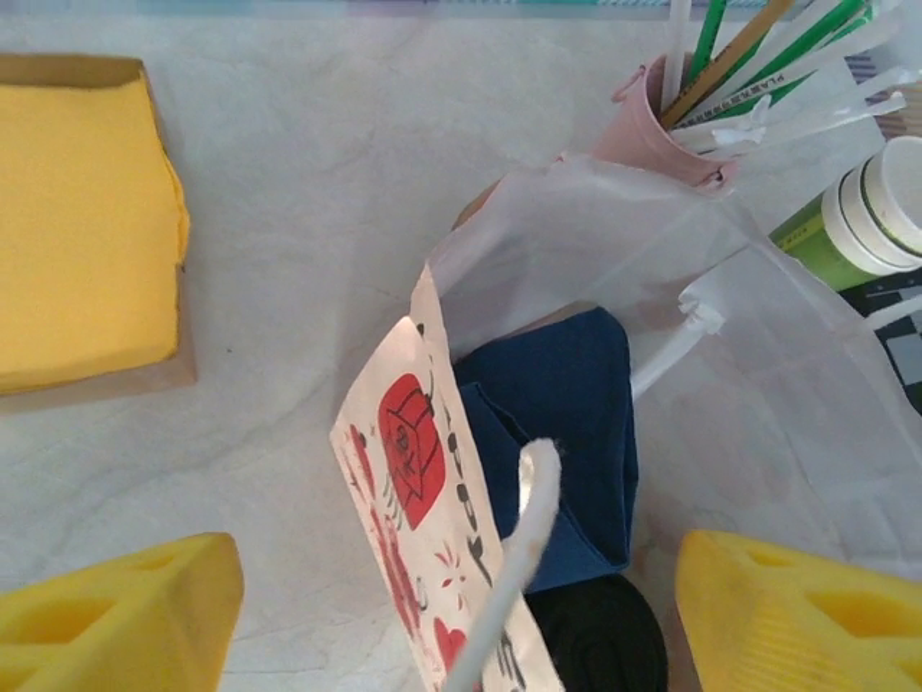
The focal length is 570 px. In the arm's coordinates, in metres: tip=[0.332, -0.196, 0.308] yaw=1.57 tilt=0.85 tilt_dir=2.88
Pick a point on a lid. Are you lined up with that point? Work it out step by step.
Lid: at (598, 635)
Where the gripper would land, going straight down: (329, 561)
Gap right in the image ≈ 0.113 m
Gap up in the image ≈ -0.033 m
Image right, in the arm's axes = (cos(yaw), sin(yaw)) = (cos(1.57), sin(1.57)) = (0.001, 1.000)
Image up, in the arm's axes = (-sin(yaw), cos(yaw)) = (-1.000, 0.001)
Move = gap right * image right + gap up * image up = 0.113 * (0.001, 1.000) + (-0.033) * (-1.000, 0.001) = (0.033, 0.113) m
Target = tip + move = (0.332, -0.196) + (0.033, 0.113) = (0.365, -0.083) m
Distance to move = sqrt(0.033^2 + 0.113^2) = 0.118 m
Lined up (within 0.02 m)? 0.118 >= 0.02, so no
